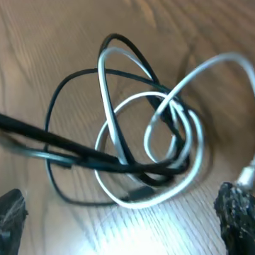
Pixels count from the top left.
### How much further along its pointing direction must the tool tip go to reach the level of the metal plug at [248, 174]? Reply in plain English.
Approximately 7.0 cm.

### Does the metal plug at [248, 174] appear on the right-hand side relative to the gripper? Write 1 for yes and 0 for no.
1

